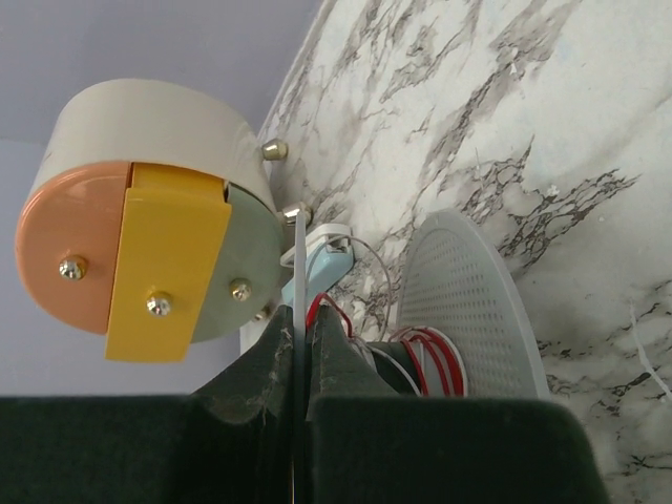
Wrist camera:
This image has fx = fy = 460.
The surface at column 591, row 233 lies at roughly 19.7 cm from the camera.
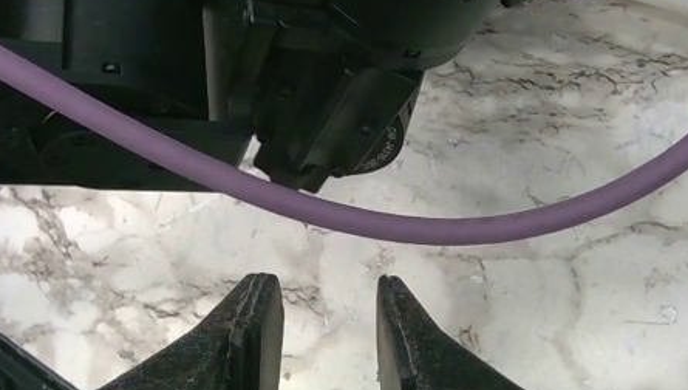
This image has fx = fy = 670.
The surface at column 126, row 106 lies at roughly 17.4 cm from the camera.
